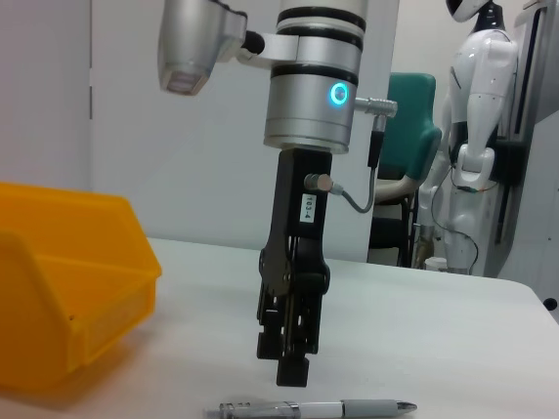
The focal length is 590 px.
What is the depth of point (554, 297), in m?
2.00
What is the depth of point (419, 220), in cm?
238.5
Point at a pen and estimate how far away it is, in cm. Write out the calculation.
Location: (248, 414)
Edge pixels: (206, 415), (415, 409)
Apparent span = √((415 - 206)² + (415 - 409)²) = 209 px
True span ≈ 14.7 cm
Distance = focal length · true span / apparent span = 590 · 14.7 / 209 = 41.5 cm
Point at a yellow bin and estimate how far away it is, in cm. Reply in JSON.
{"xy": [65, 266], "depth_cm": 51.8}
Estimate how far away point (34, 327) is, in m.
0.39
